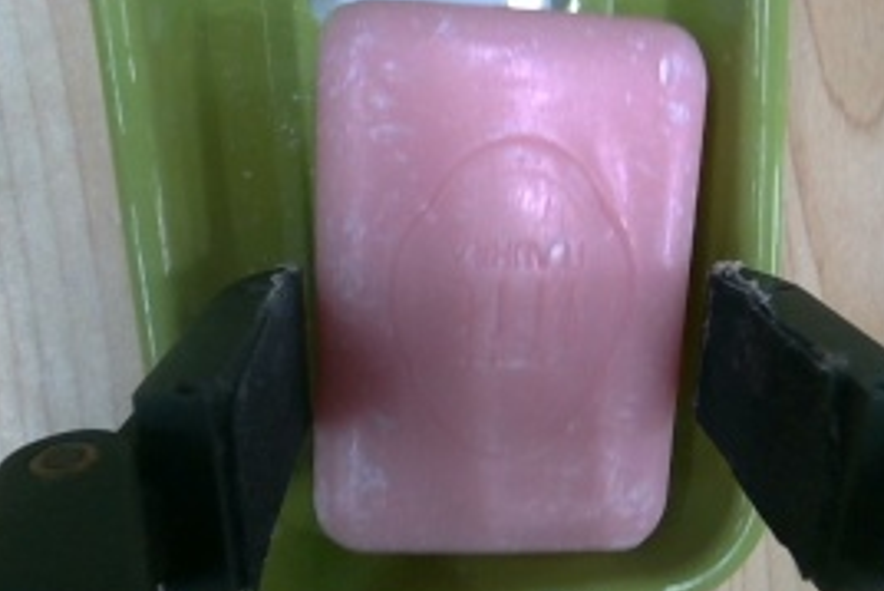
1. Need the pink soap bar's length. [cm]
6.9
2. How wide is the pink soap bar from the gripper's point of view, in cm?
4.1
